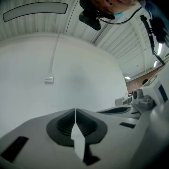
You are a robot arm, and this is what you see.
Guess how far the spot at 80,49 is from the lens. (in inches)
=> Around 33.0 in.
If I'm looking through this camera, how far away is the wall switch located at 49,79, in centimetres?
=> Maybe 38.3 cm.
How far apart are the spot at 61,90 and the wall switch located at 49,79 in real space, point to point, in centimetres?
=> Approximately 16.4 cm.
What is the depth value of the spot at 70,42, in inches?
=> 30.7 in or so.
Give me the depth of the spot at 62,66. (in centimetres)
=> Its depth is about 53.7 cm.
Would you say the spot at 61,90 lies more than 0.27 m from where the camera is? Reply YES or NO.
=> YES
